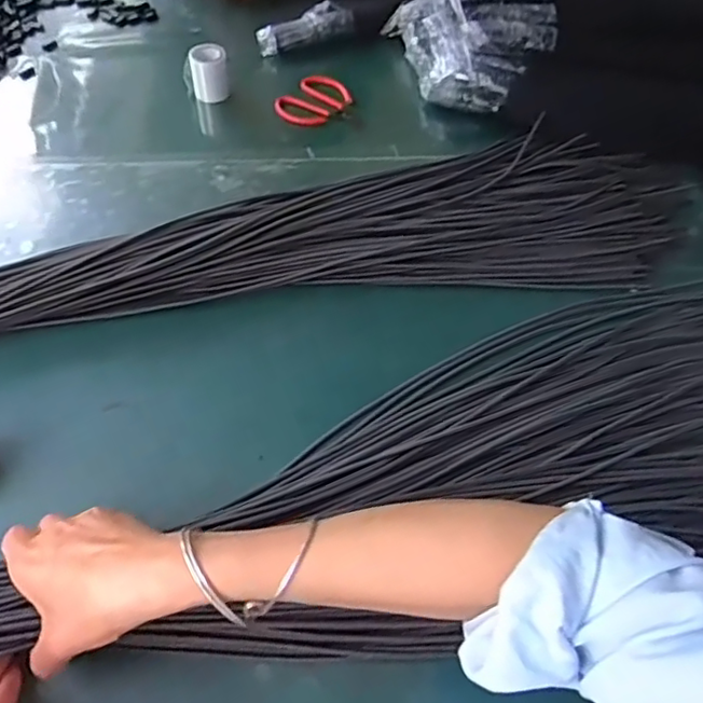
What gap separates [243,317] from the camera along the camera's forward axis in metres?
0.584

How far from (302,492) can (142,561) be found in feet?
0.483

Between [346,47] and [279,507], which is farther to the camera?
[346,47]

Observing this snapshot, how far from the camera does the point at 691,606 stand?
10.40 inches

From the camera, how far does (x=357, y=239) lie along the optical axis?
61.2 cm

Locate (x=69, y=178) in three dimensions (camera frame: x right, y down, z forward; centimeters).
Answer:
(-30.6, -18.8, 68.4)

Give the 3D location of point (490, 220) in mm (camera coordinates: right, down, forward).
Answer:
(140, -132, 636)

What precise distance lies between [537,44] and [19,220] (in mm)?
604

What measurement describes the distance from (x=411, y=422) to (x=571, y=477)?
13.1 centimetres

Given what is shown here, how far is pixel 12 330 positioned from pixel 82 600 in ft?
0.952

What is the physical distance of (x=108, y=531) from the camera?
1.225 feet

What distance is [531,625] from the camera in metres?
0.302

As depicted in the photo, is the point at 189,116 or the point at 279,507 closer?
the point at 279,507

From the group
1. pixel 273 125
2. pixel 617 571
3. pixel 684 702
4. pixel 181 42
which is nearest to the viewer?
pixel 684 702

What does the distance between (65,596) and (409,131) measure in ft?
2.058

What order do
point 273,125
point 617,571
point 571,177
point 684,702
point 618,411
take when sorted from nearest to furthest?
1. point 684,702
2. point 617,571
3. point 618,411
4. point 571,177
5. point 273,125

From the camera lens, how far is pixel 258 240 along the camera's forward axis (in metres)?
0.590

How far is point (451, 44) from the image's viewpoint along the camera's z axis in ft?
2.475

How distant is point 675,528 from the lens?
470 millimetres

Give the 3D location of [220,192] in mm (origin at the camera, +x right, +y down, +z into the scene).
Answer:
(-140, -169, 671)

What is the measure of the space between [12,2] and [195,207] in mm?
496

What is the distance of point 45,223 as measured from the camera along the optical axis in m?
0.640

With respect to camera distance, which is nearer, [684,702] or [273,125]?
[684,702]
